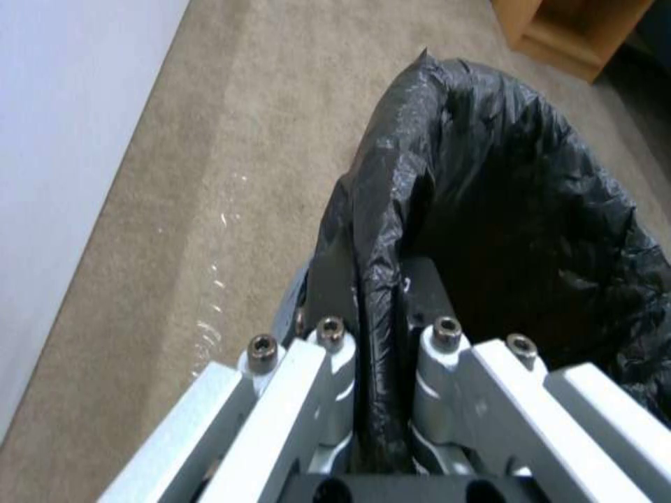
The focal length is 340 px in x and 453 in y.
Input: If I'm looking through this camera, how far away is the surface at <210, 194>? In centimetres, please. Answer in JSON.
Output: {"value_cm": 64.0}
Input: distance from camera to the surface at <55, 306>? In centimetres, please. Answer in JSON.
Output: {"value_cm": 46.1}
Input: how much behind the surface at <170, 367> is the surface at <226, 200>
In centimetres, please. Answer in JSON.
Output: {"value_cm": 15.3}
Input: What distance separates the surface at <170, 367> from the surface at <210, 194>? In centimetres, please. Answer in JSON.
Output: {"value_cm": 25.3}
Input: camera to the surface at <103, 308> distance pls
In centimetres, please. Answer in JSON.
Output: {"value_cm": 50.2}
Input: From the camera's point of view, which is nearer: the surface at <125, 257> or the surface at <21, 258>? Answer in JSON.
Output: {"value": "surface at <21, 258>"}
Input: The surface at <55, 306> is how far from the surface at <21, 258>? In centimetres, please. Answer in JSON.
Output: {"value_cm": 9.1}
